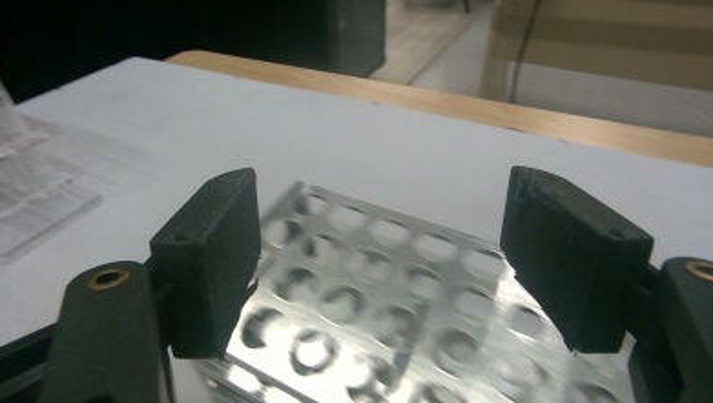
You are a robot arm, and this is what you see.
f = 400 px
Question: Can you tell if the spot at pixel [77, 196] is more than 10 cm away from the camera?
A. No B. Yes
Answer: B

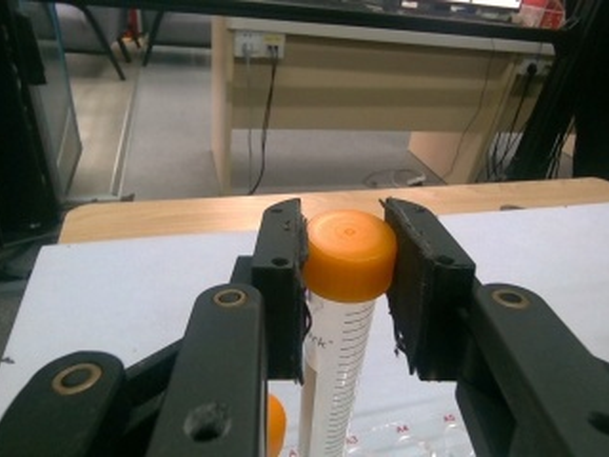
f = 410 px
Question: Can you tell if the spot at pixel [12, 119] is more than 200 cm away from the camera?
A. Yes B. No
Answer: B

